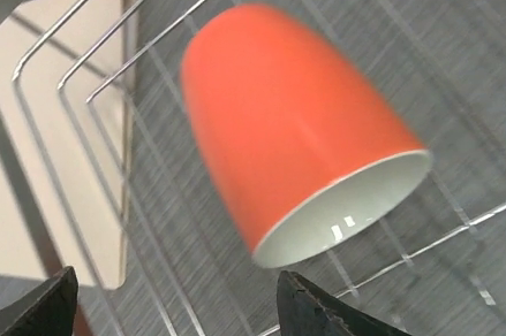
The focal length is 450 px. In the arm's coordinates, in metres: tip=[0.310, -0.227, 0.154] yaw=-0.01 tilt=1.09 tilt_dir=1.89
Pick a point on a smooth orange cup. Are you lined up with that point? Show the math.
Smooth orange cup: at (310, 155)
Spot straight below the gripper: (307, 279)
Gap right in the image ≈ 0.036 m
Gap up in the image ≈ 0.044 m
Image right, in the arm's axes = (cos(yaw), sin(yaw)) = (cos(-0.01), sin(-0.01)) = (1.000, -0.010)
Image up, in the arm's axes = (-sin(yaw), cos(yaw)) = (0.010, 1.000)
Move = gap right · image right + gap up · image up = 0.036 · (1.000, -0.010) + 0.044 · (0.010, 1.000) = (0.036, 0.044) m
Goal = tip + move = (0.310, -0.227) + (0.036, 0.044) = (0.346, -0.183) m
Distance to move = √(0.036² + 0.044²) = 0.057 m
Lined up (within 0.02 m)? 0.057 ≥ 0.02, so no
